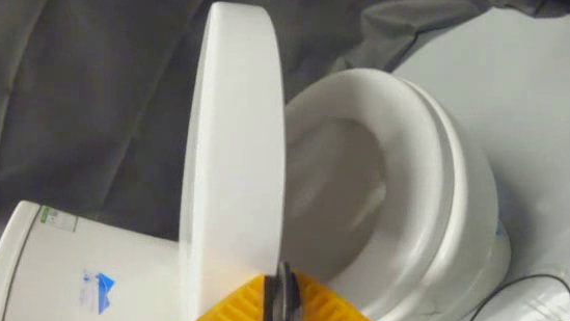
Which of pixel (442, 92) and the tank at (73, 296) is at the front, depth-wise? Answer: the tank at (73, 296)
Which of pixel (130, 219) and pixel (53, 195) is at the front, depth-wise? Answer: pixel (53, 195)
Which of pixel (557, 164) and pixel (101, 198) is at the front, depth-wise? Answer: pixel (557, 164)
